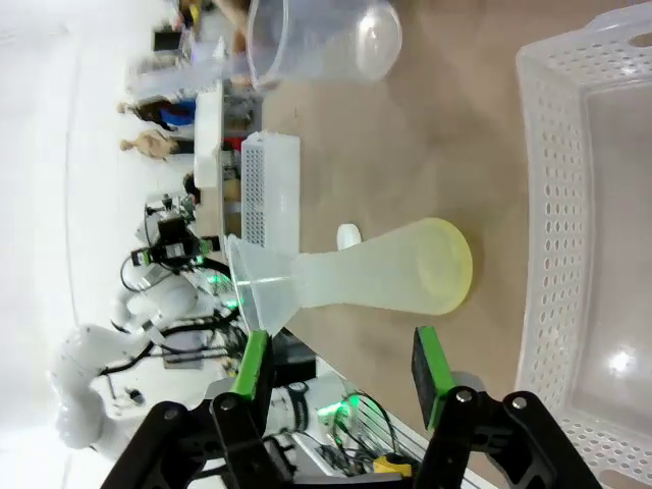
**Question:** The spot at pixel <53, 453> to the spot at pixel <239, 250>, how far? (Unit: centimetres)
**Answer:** 414.7

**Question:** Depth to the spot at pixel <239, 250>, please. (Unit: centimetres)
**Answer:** 30.5

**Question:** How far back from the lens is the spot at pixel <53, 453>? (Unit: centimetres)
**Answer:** 258.4

